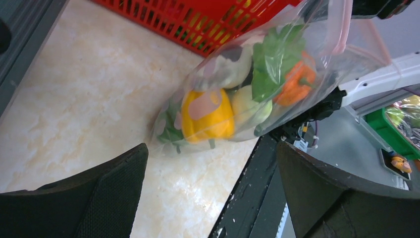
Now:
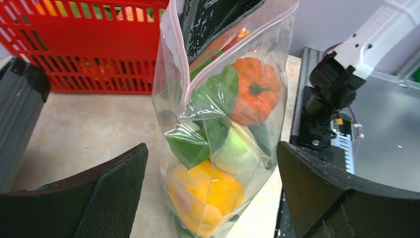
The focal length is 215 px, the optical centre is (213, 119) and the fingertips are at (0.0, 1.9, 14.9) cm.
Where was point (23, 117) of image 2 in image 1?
[53, 6]
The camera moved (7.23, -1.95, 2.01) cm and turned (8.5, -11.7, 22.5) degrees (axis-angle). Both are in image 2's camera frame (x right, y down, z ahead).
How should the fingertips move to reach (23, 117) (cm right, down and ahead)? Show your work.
In image 1: (53, 6)
Lens distortion: small
Corrected for the turn = (53, 6) rotated by (-8.5, 11.7, -22.5) degrees = (98, 104)
Shift in x = 98 - 23 = 75 px
Pixels from centre = 98 - 213 = -115 px
Depth = (focal length · move right - pixels from centre · move ahead) / shift = (215 · 7.23 - (-115) · 2.01) / 75 = (1554.45 - (-231.15)) / 75 = 1785.6 / 75 = 23.8 cm
Right of the camera ≈ -21.4 cm
Down from the camera ≈ -0.2 cm
Offset = (right, down, depth) - fingertips = (-21.4, -0.2, 23.8) - (0.0, 1.9, 14.9) = (-21.4, -2.1, 8.9) cm
Would the fingertips close on that exact spot? no
